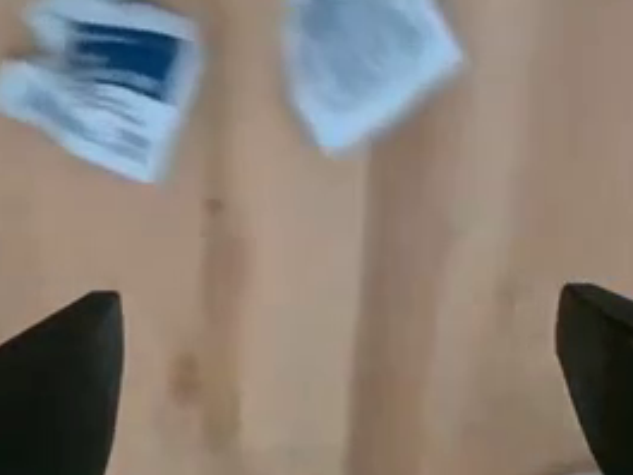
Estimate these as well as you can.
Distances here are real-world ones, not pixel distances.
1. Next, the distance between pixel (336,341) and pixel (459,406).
2.0 inches
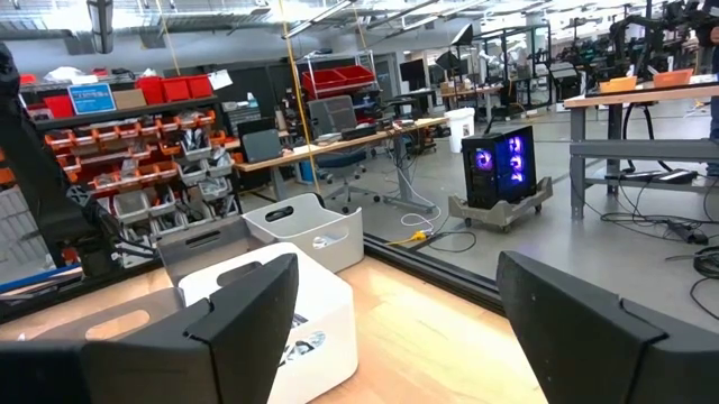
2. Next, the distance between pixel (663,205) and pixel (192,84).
120.3 inches
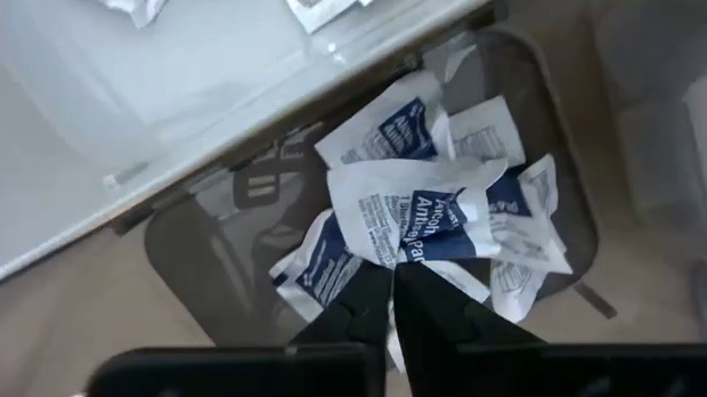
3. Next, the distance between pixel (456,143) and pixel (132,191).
4.9 inches
